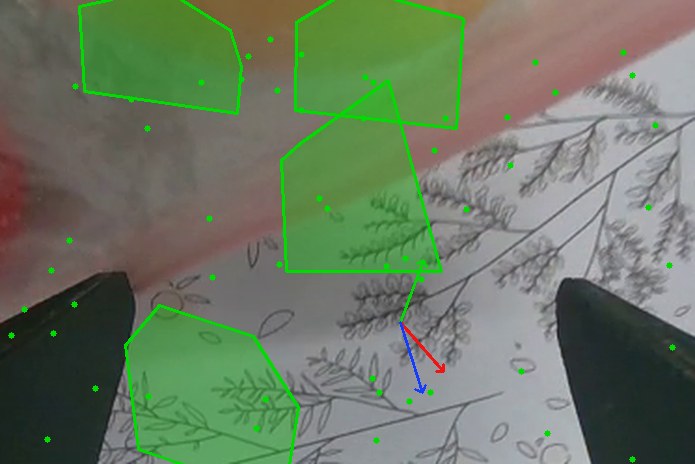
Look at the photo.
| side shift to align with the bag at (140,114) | Left: 5.1 cm. |
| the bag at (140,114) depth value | 18.4 cm. |
